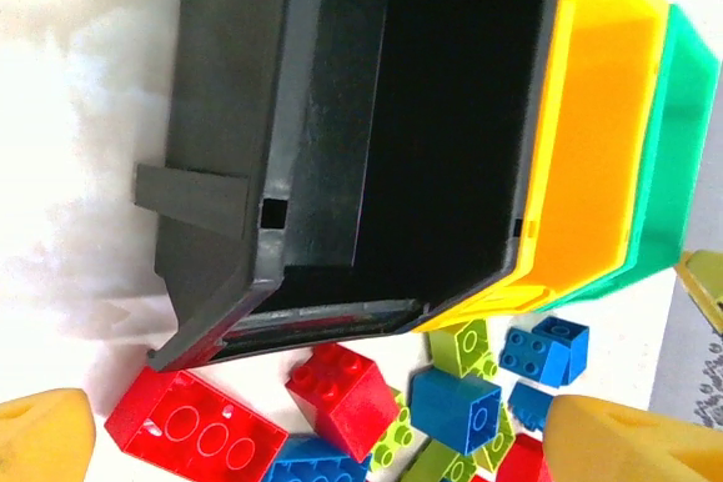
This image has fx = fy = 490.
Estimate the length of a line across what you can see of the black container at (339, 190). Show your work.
Real size ≈ 12.7 cm
Edges: (167, 151), (531, 151)
Size in the image = 531 - 167 = 364 px
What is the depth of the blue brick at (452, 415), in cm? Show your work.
Real size ≈ 3.6 cm
Edges: (448, 446), (459, 379)
Size in the image = sqrt((459 - 448)^2 + (446 - 379)^2) = 68 px
Distance from the camera = focal length * real size / size in the image = 490 * 3.6 / 68 = 25.9 cm
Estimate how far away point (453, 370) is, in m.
0.286
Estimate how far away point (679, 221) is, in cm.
33.6
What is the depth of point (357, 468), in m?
0.240
